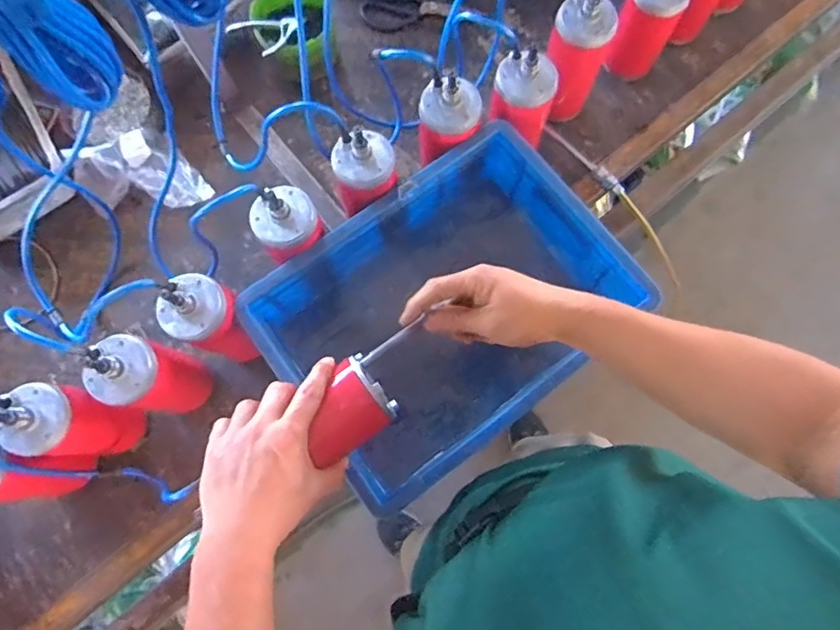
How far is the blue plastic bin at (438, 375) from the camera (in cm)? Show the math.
Opposite edges: (349, 480), (637, 262)
Real span ≈ 44.1 cm
Apparent span = √((637 − 349)² + (480 − 262)²) = 361 px
Focal length ≈ 520 px
Distance from the camera = focal length × real span / apparent span = 520 × 44.1 / 361 = 63.5 cm
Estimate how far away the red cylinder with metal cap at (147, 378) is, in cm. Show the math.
Opposite edges: (83, 366), (213, 385)
Real span ≈ 15.4 cm
Apparent span = √((213 − 83)² + (385 − 366)²) = 131 px
Distance from the camera = focal length × real span / apparent span = 520 × 15.4 / 131 = 61.1 cm
